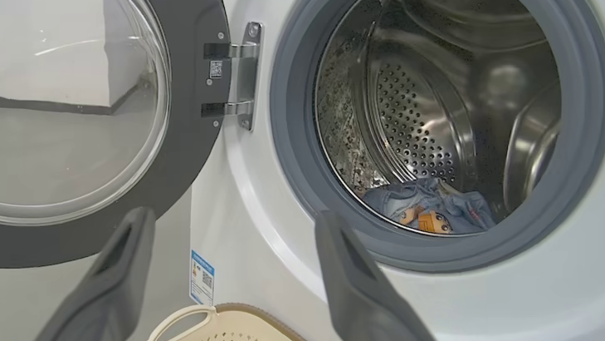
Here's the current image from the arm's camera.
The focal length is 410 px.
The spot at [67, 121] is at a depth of 376 mm.
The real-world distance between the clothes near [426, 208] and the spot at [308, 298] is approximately 195 mm.
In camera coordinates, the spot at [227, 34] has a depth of 465 mm.
